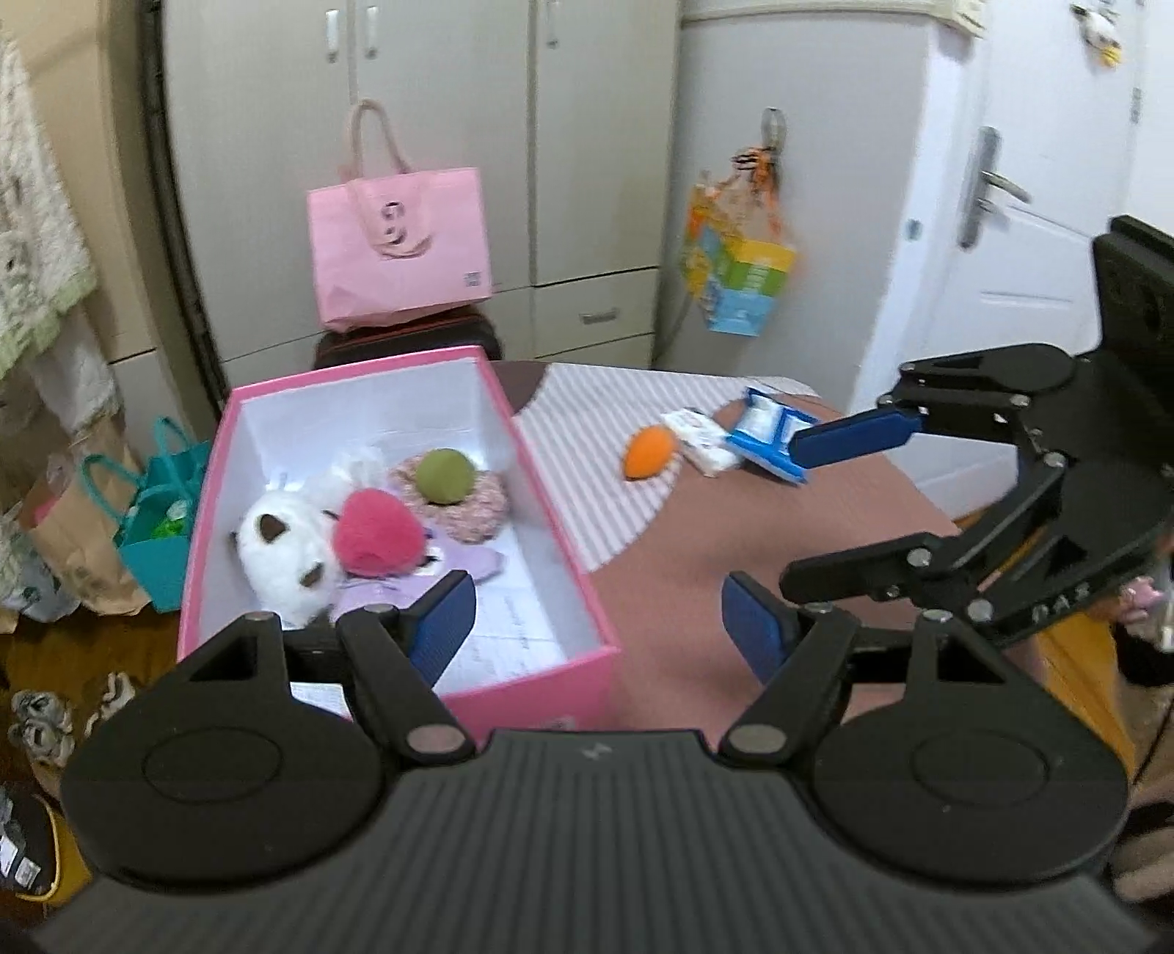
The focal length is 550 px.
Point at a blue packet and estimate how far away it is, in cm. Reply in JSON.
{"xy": [760, 439], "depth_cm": 48.0}
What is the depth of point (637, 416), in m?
0.555
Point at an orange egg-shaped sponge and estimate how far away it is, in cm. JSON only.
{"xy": [654, 445], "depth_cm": 47.0}
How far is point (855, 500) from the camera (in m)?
0.472
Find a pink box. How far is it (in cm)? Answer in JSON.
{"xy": [283, 428], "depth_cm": 39.7}
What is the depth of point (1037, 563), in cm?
11.0
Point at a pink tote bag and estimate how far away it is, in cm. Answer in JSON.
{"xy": [401, 246], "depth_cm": 88.1}
